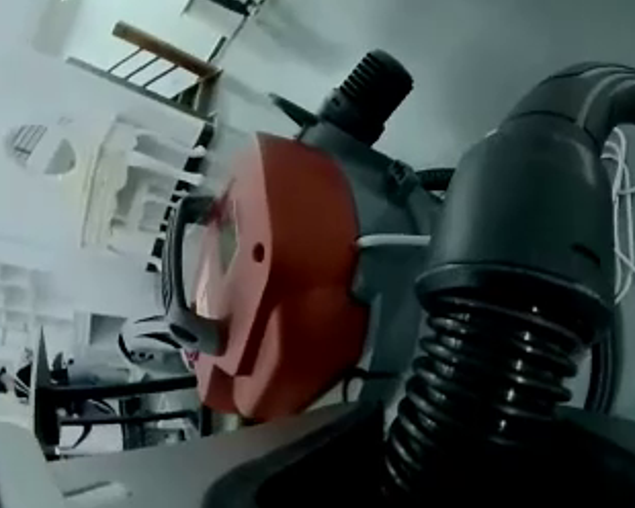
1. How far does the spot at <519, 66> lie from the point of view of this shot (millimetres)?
Approximately 477 millimetres.
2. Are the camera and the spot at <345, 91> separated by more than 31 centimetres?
No.
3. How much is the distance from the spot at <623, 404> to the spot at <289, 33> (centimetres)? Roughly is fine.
Approximately 229 centimetres.
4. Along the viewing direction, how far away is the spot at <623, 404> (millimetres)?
Approximately 256 millimetres.
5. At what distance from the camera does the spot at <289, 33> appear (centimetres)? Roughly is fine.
Approximately 180 centimetres.
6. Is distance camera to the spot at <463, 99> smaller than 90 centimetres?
Yes.
